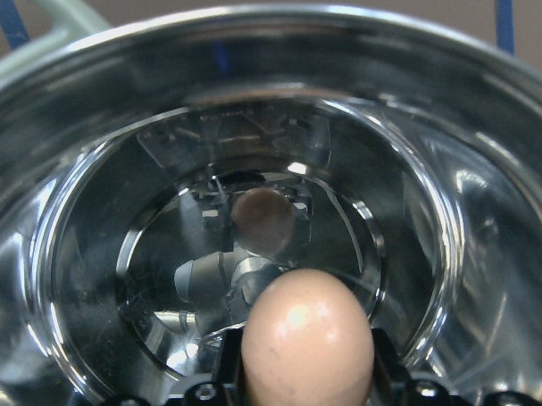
In camera coordinates, the surface at (396, 175) has a depth of 7.2 inches.
In the real scene, the surface at (49, 240) and the surface at (171, 381) are separated by 3.6 inches, point to point.
Of the two, the surface at (171, 381) and the surface at (529, 177), the farther is the surface at (171, 381).
For the surface at (137, 179) versus the surface at (329, 290), the deeper object is the surface at (137, 179).
